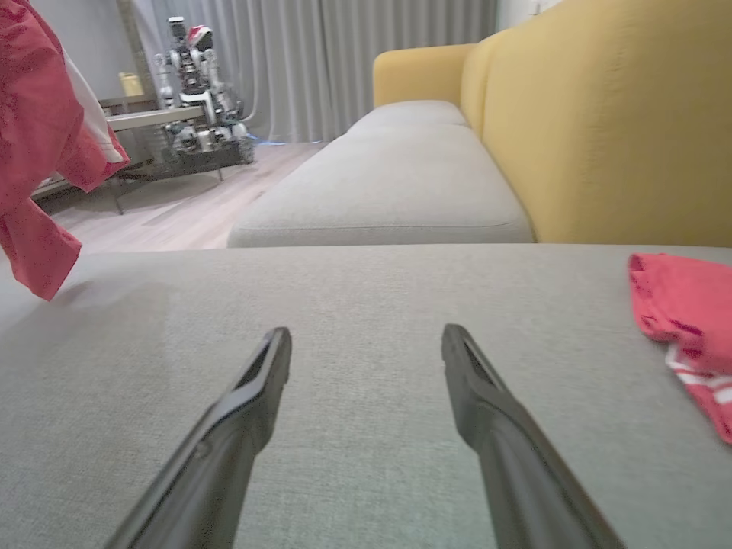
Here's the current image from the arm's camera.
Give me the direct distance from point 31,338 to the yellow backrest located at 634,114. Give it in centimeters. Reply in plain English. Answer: The estimated distance from the yellow backrest located at 634,114 to point 31,338 is 70.3 cm.
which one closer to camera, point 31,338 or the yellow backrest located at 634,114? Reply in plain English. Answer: Between point 31,338 and the yellow backrest located at 634,114, the one that comes first in depth is point 31,338.
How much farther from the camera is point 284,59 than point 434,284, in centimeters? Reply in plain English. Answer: The difference in camera distance, point 284,59 minus point 434,284, is 300.9 cm.
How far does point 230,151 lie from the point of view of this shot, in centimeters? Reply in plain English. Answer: From where the picture was taken, point 230,151 is about 276.8 cm away.
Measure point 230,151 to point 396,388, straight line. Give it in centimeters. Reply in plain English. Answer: distance from point 230,151 to point 396,388 is roughly 288.9 cm
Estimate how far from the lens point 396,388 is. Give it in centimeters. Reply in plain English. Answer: The distance between the lens and point 396,388 is 24.4 cm.
